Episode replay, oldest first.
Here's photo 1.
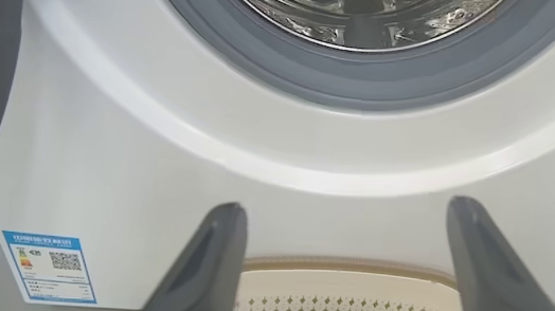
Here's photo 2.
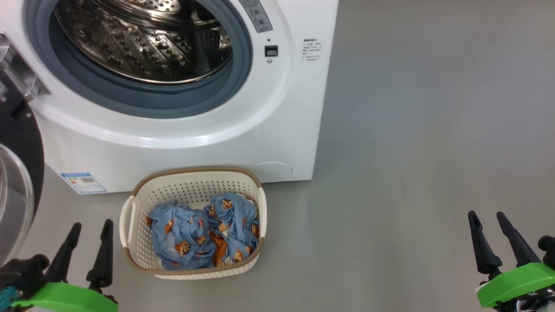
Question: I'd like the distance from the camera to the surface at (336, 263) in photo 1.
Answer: The surface at (336, 263) in photo 1 lies at roughly 50.7cm from the camera.

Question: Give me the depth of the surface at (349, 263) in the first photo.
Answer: The distance between the lens and the surface at (349, 263) in the first photo is 50.9cm.

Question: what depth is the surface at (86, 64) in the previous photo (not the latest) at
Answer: The estimated depth of the surface at (86, 64) in the previous photo (not the latest) from the camera is 38.7cm.

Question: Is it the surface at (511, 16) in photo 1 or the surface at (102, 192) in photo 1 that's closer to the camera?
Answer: Of the two, the surface at (511, 16) in photo 1 and the surface at (102, 192) in photo 1, the one nearest the camera is the surface at (511, 16) in photo 1.

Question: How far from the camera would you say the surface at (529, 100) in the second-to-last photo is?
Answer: The photo places the surface at (529, 100) in the second-to-last photo at a depth of 40.4cm.

